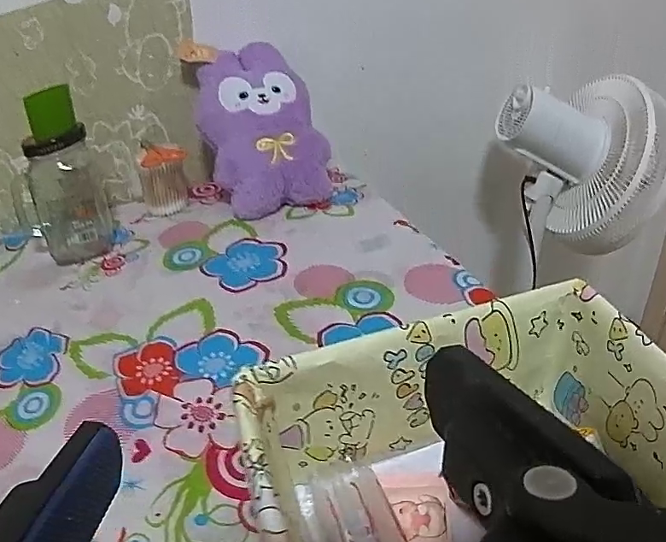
Out of the spot at <151, 438> and the spot at <331, 263>, which is closer in?

The spot at <151, 438>

Does the spot at <201, 474> lie beyond 40 centimetres of the camera? Answer yes or no.

No

I want to know how far the spot at <214, 467> is from the camera. I need it in cm. Roughly is fine. Write numbers in words.

Thirty centimetres

If you measured from the camera, how much farther would the spot at <615, 147> be than the spot at <433, 376>, in cm? Roughly is fine. Write numbers in words.

Fifty-six centimetres

What's the camera's distance to the spot at <346, 205>, in cm? Roughly is fine. Write numbers in words.

Fifty-nine centimetres

Determine the distance from the spot at <346, 205> to the spot at <214, 467>. I need it in cm. Roughly is fine. Write numbers in words.

Thirty-six centimetres

How far does the spot at <151, 438> sit from the spot at <615, 147>, in cm? Roughly is fine. Write numbers in words.

Sixty-nine centimetres

